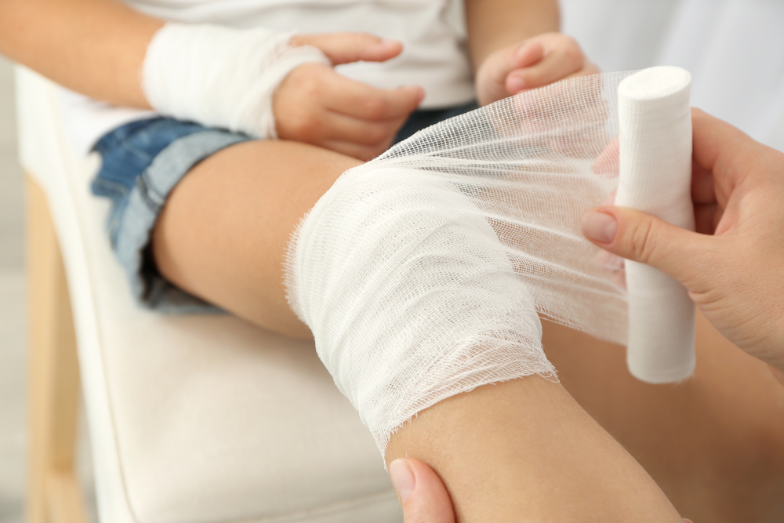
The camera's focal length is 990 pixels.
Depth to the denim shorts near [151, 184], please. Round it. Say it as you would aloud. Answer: fifty-six centimetres
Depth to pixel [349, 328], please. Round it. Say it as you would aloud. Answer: forty-four centimetres
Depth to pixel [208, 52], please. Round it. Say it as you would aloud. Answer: fifty-four centimetres
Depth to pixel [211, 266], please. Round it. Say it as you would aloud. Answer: fifty-two centimetres
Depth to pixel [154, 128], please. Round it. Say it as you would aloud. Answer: fifty-eight centimetres
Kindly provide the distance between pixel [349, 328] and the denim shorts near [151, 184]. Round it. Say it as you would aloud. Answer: eighteen centimetres
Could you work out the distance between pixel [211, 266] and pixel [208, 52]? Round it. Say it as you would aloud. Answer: twelve centimetres
